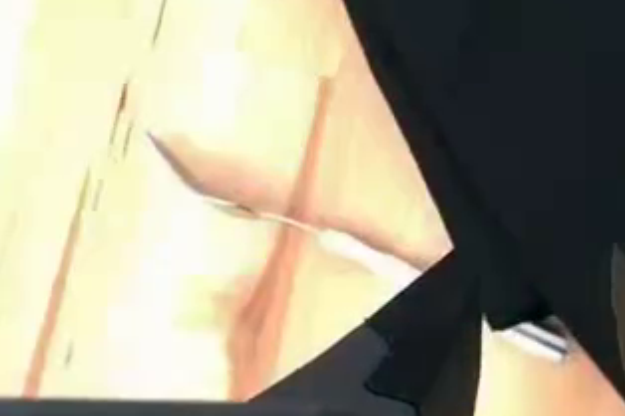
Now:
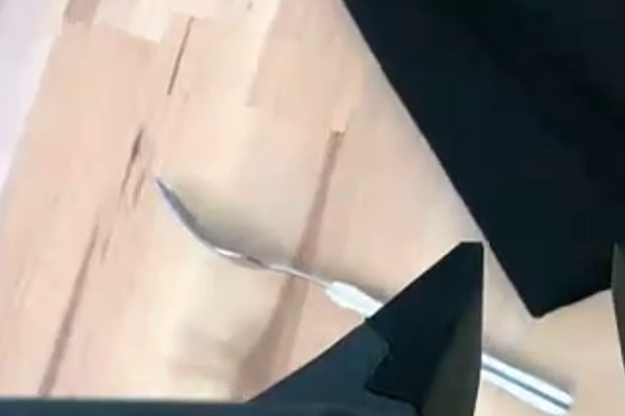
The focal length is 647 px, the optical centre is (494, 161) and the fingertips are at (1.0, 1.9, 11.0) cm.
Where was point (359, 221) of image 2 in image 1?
[351, 172]
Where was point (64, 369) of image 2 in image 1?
[62, 318]
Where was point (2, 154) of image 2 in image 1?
out of view
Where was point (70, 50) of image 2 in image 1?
out of view
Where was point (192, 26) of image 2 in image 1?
out of view
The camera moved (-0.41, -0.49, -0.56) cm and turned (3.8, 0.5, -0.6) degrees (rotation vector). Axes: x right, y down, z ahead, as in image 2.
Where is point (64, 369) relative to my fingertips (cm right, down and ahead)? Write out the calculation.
Same point in image 1: (62, 318)
Lens distortion: small
Without the rotation = (62, 318) rotated by (-3.8, -0.5, 0.6) degrees = (44, 361)
Disparity in x = 44 - 64 = -20 px
Pixels from centre = 44 - 494 = -450 px
Depth = (focal length × move right - pixels from centre × move ahead) / disparity = (647 × (-0.41) - (-450) × (-0.56)) / (-20) = (-265.27 - 252) / (-20) = -517.27 / (-20) = 25.9 cm
Right of the camera ≈ -17.5 cm
Down from the camera ≈ 8.4 cm
From the fingertips = (right, down, depth) - fingertips = (-17.5, 8.4, 25.9) - (1.0, 1.9, 11.0) = (-18.5, 6.5, 14.9) cm
Between the fingers? no
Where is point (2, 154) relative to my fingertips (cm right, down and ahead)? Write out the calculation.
Same point in image 1: out of view, so can't triangulate
Depth by eye ≈ 26.5 cm
Right of the camera ≈ -20.4 cm
Down from the camera ≈ -0.3 cm
From the fingertips = (right, down, depth) - fingertips = (-20.4, -0.3, 26.5) - (1.0, 1.9, 11.0) = (-21.4, -2.2, 15.5) cm
Between the fingers? no
